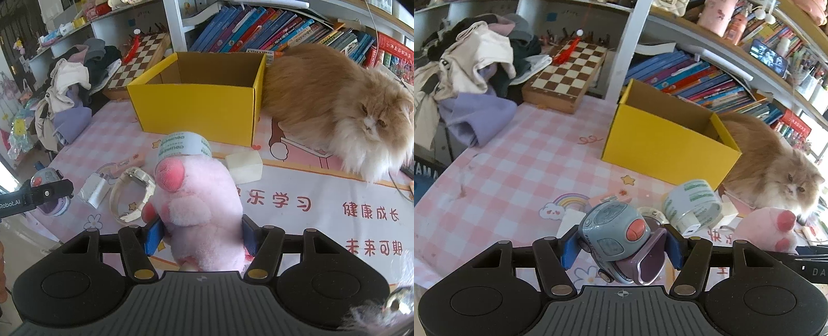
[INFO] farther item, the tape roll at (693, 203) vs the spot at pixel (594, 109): The spot at pixel (594, 109).
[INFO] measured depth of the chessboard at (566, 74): 0.501 meters.
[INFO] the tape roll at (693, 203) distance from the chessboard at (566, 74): 0.447 meters.
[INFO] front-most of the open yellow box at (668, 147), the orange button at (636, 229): The orange button.
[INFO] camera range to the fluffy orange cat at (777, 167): 0.411 meters.
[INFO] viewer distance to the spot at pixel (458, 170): 0.263 meters.
